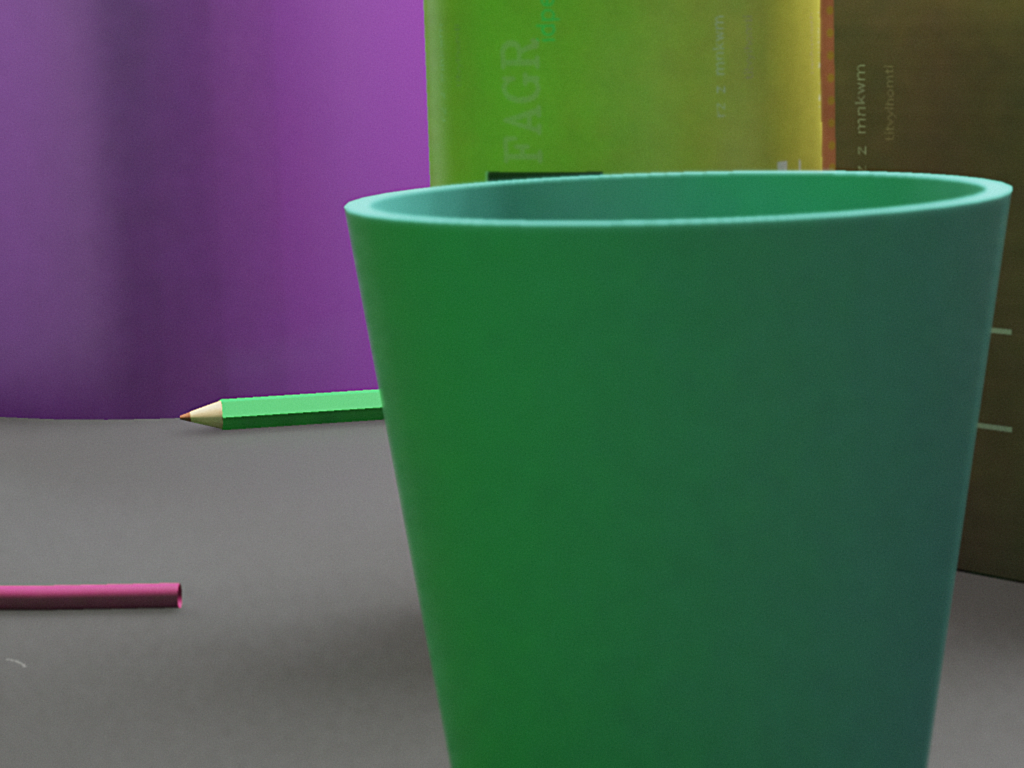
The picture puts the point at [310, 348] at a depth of 71 cm.
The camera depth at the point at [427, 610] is 32 cm.
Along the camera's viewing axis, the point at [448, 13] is 43 cm out.
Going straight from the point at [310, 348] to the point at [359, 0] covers 10 cm.
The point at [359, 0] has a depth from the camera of 70 cm.
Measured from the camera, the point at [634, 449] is 29 cm away.
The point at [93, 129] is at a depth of 69 cm.
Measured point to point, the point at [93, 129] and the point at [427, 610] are 40 cm apart.
